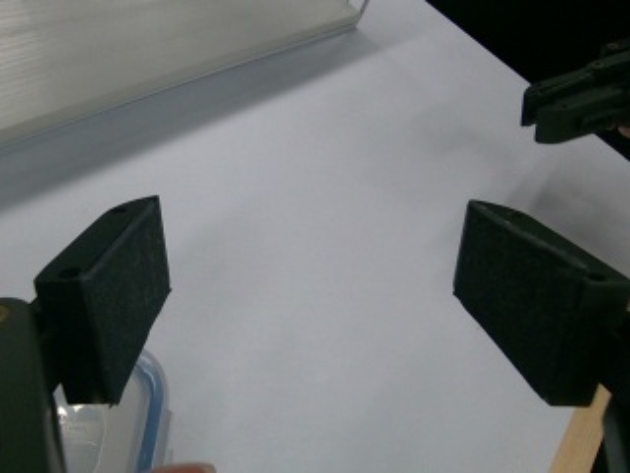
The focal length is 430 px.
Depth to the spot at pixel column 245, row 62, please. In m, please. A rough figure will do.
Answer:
0.33 metres
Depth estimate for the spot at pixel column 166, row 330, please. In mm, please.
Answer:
199 millimetres
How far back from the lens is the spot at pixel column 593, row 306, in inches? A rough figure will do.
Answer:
3 inches
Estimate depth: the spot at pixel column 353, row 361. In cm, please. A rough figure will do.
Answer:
23 centimetres
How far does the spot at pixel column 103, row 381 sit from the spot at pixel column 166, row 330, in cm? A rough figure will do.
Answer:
13 centimetres
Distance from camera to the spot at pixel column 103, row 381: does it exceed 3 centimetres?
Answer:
yes
